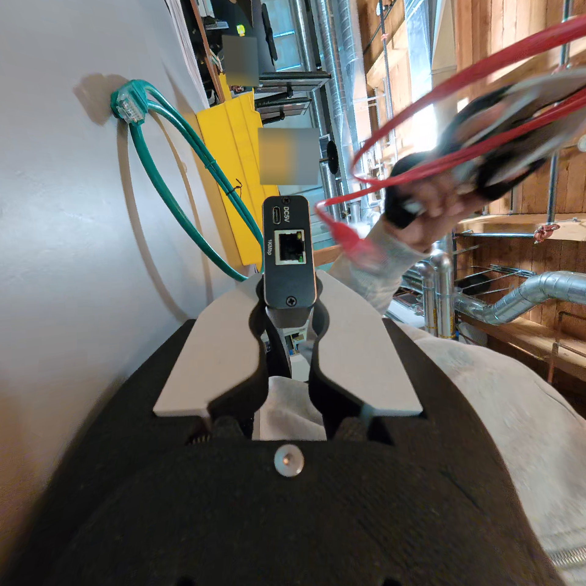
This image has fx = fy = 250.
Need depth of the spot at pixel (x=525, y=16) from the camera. around 2.159 m
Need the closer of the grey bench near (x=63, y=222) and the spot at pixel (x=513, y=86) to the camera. the grey bench near (x=63, y=222)
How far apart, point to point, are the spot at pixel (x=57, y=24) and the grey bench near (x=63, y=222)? around 0.097 m
